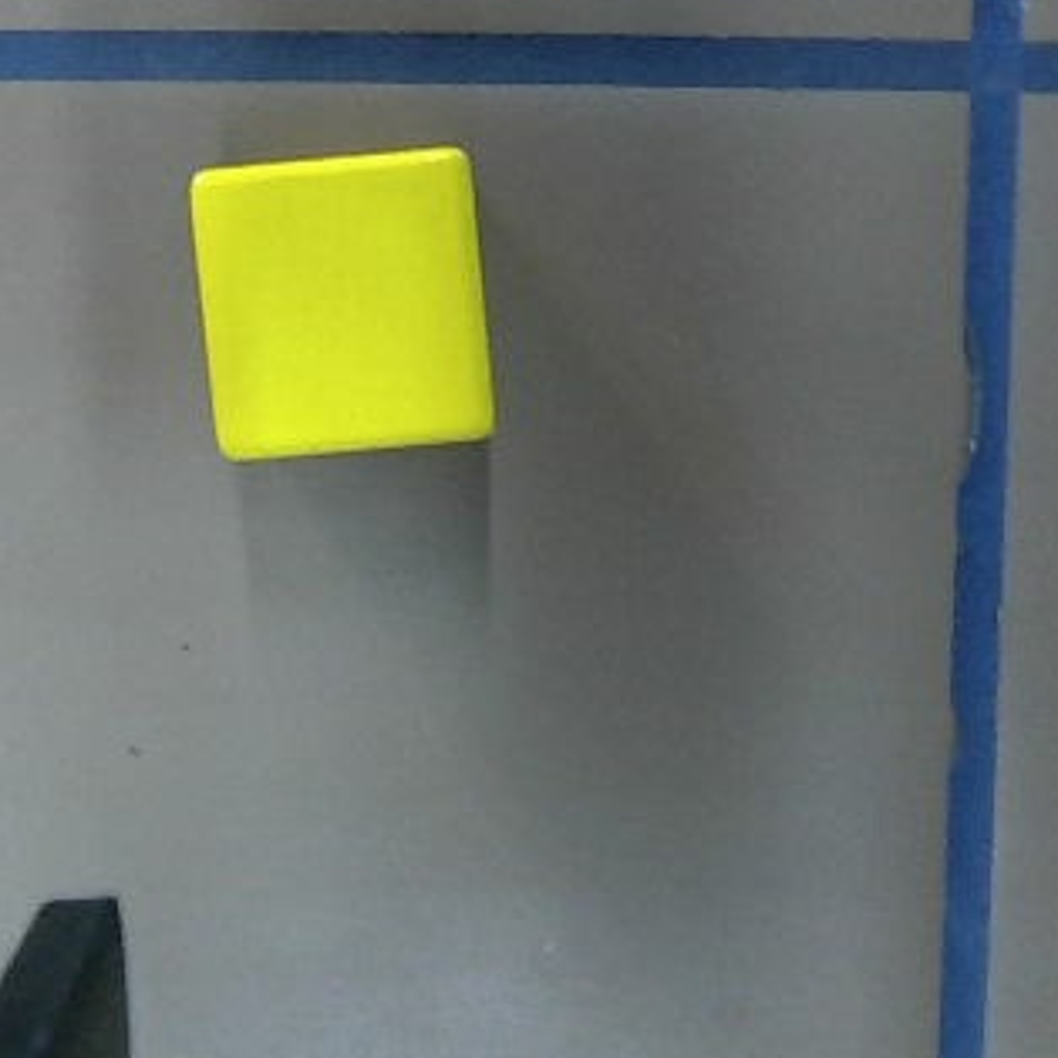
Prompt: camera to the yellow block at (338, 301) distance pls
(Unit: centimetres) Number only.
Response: 26.6

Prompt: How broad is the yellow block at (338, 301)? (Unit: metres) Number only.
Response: 0.049

